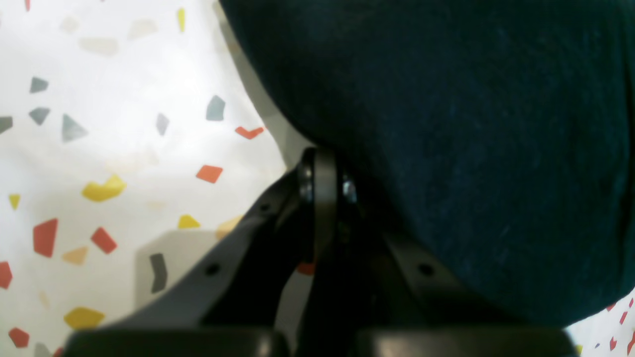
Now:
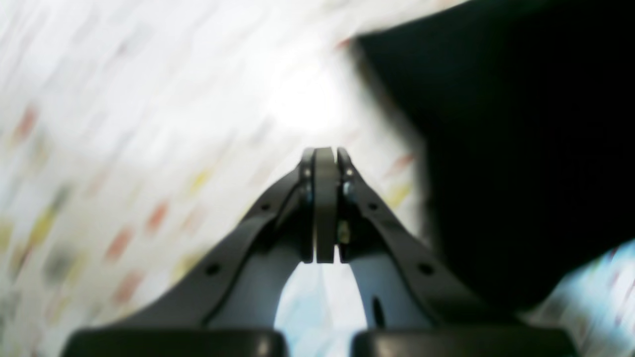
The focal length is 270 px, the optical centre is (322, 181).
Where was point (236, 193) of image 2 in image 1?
[162, 188]
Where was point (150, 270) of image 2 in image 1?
[25, 302]
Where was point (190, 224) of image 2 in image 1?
[89, 234]
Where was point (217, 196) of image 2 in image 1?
[132, 193]
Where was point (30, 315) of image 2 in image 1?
out of view
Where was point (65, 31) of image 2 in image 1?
out of view
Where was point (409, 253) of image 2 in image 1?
on the gripper
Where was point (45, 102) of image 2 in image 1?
out of view
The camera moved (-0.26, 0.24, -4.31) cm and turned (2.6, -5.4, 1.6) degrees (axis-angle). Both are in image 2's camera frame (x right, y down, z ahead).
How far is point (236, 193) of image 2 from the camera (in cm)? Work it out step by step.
In image 1: (162, 188)
Lens distortion: small
With the camera's turn undone = (162, 188) rotated by (-2.6, 5.4, -1.6) degrees = (195, 204)
Shift in x = 195 - 236 = -41 px
Pixels from centre = 195 - 322 = -127 px
Depth = (focal length * move right - pixels from centre * move ahead) / shift = (270 * (-0.26) - (-127) * (-4.31)) / (-41) = (-70.2 - 547.37) / (-41) = -617.57 / (-41) = 15.1 cm
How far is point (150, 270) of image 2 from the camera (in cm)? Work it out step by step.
In image 1: (25, 302)
Lens distortion: too large to triangulate
Depth: about 14.2 cm
